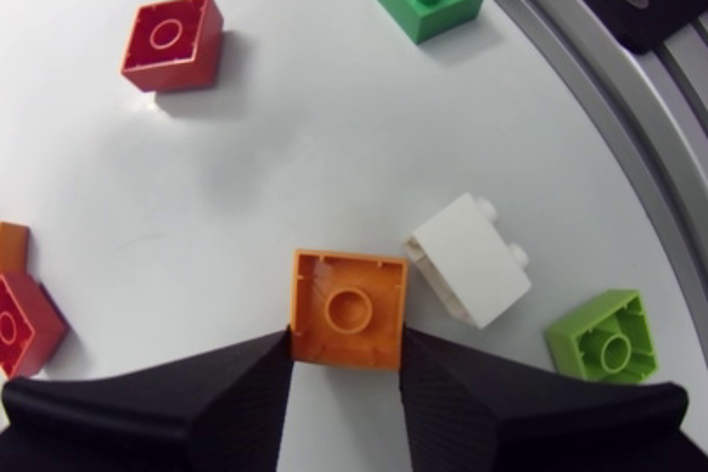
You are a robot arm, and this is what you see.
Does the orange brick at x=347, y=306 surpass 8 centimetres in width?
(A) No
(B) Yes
(A) No

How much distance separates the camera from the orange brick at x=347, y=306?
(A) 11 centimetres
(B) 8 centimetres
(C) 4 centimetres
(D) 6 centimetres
(A) 11 centimetres

